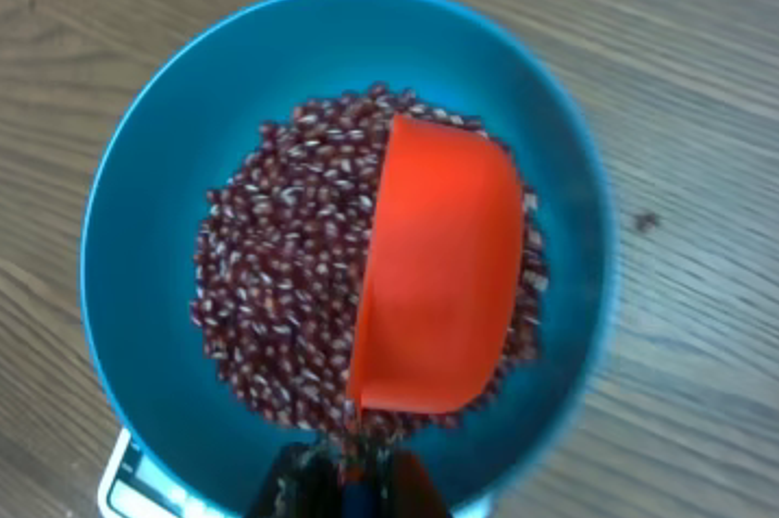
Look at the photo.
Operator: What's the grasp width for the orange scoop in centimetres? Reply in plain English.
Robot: Something like 2.9 cm.
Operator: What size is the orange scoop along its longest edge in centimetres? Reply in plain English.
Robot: It's about 5.4 cm long.
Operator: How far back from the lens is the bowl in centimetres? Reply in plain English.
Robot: Close to 25.5 cm.
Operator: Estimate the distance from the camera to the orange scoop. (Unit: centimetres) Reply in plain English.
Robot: About 12.4 cm from the camera.
